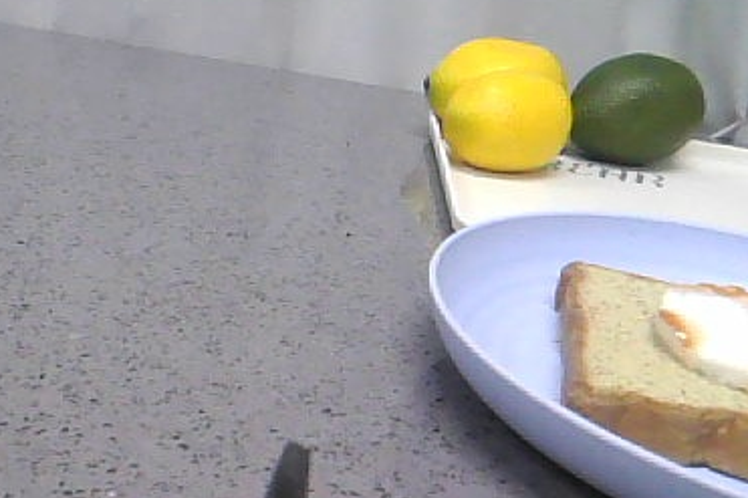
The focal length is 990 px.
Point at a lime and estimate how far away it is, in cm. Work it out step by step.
Location: (640, 103)
Edge pixels: (638, 53), (638, 164)
Apparent size = 164 − 53 = 111 px
Actual size ≈ 6.5 cm
Distance from the camera = focal length × actual size / apparent size = 990 × 6.5 / 111 = 58.0 cm
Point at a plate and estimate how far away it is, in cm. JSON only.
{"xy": [492, 275], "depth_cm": 37.7}
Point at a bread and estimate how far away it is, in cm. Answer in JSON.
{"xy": [621, 380], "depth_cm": 29.1}
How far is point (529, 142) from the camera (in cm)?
54.1
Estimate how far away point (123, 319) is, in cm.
33.6
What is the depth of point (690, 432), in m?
0.284
